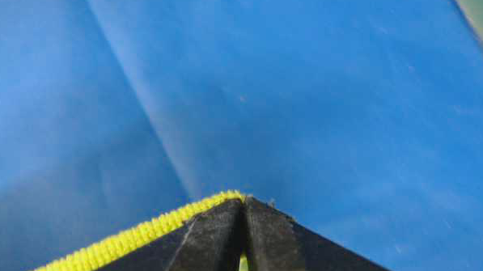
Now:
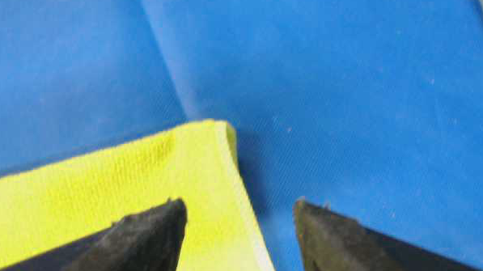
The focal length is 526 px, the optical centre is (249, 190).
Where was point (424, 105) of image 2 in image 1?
[367, 54]
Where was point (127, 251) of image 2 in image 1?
on the gripper
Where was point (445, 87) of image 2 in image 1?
[387, 33]
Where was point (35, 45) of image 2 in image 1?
out of view
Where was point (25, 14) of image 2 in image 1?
out of view
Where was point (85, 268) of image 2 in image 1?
on the gripper
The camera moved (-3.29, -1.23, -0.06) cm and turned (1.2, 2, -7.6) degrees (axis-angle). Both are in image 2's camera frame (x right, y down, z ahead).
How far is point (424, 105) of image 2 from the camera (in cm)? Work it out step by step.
Same point in image 1: (367, 54)
Lens distortion: small
With the camera's turn undone = (367, 54) rotated by (-1.2, -2, 7.6) degrees = (363, 82)
Parallax in x = 363 - 424 = -61 px
Pixels from centre = 363 - 249 = 114 px
Depth = (focal length * move right - pixels from centre * move ahead) / parallax = (526 * (-3.29) - 114 * (-0.06)) / (-61) = (-1730.54 - (-6.84)) / (-61) = -1723.7 / (-61) = 28.3 cm
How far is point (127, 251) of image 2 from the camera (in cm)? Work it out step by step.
Same point in image 1: it moves with the camera, so can't triangulate
Estimated depth ~ 10.0 cm
